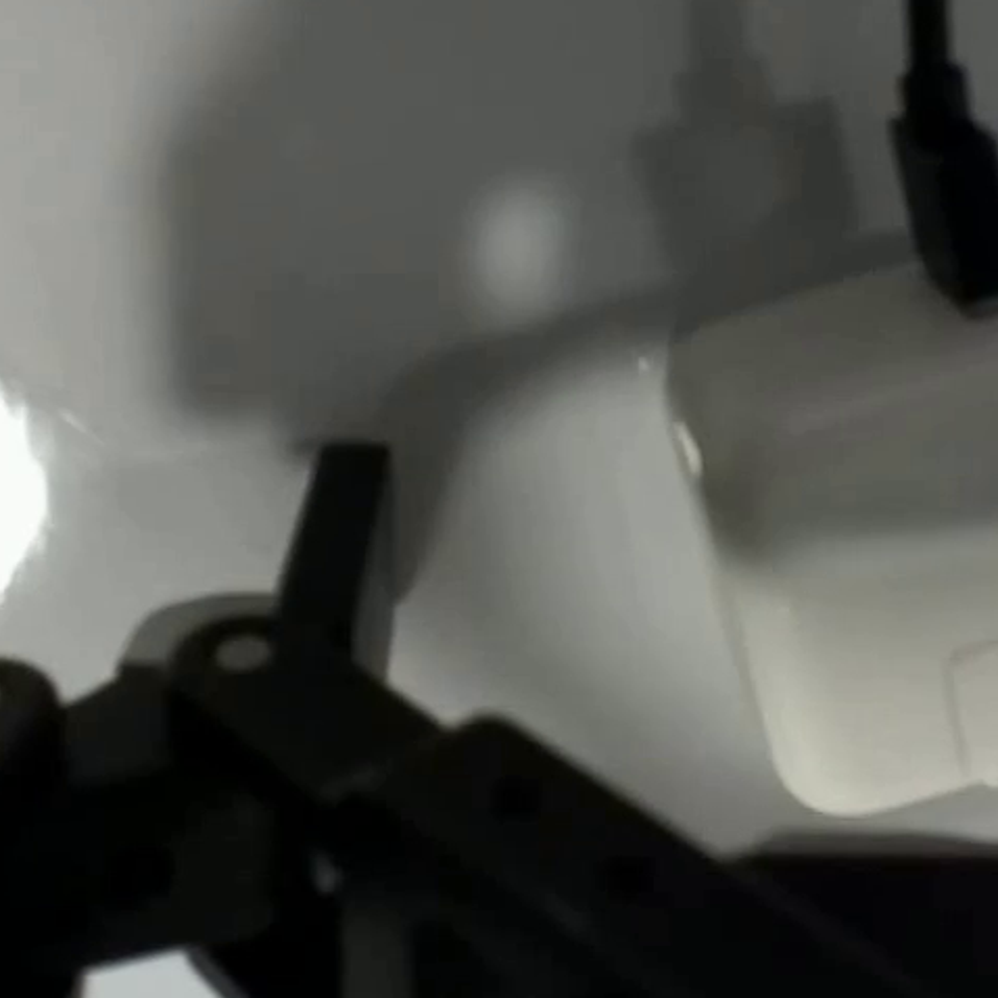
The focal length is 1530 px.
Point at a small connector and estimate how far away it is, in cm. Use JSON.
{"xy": [942, 149], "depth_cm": 13.0}
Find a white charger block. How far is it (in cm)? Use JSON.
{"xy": [951, 466], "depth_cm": 13.4}
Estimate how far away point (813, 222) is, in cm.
15.3
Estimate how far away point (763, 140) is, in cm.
14.9
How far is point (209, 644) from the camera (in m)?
0.114
